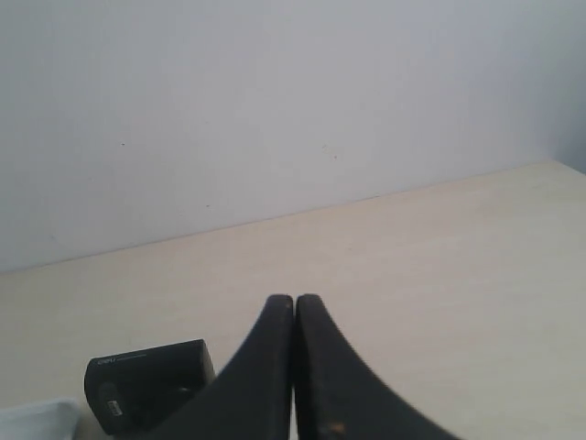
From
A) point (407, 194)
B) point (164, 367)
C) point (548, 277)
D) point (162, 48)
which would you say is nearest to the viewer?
point (164, 367)

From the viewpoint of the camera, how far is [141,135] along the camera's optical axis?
23.94 inches

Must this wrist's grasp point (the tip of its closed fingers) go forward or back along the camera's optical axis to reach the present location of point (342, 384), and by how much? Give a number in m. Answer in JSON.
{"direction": "back", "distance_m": 0.044}

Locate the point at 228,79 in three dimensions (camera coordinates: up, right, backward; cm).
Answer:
(15.9, -8.2, -58.6)

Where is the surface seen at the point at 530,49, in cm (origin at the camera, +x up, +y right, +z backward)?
(20.1, 31.6, -60.3)

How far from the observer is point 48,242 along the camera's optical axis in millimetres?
666

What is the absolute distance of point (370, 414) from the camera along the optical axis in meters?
0.07

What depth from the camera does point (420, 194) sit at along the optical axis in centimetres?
65.5

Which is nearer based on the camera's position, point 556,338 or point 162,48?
point 556,338

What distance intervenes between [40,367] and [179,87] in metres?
0.36

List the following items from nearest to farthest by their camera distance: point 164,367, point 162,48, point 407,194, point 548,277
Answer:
1. point 164,367
2. point 548,277
3. point 162,48
4. point 407,194

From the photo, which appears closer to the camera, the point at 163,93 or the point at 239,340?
the point at 239,340

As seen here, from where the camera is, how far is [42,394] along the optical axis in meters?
0.43

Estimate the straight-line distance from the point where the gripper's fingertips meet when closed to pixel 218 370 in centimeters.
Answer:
32.5

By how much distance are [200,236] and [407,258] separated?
309mm

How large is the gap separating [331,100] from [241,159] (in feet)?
0.49

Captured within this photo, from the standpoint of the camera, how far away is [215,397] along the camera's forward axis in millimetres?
71

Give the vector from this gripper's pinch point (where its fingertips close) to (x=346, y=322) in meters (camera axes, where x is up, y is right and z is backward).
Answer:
(-0.083, 0.052, -0.319)

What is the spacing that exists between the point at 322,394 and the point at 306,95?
0.56 m

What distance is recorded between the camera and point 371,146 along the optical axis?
2.110 ft

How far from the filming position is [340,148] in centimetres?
64.1

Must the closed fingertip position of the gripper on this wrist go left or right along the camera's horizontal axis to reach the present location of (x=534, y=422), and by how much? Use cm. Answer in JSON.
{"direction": "right", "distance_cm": 16.5}

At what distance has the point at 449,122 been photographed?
25.07 inches

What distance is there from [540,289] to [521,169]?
29.2 centimetres

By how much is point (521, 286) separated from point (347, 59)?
13.40 inches

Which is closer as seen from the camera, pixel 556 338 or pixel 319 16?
pixel 556 338

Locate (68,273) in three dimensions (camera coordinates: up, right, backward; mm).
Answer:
(-101, -316, -644)
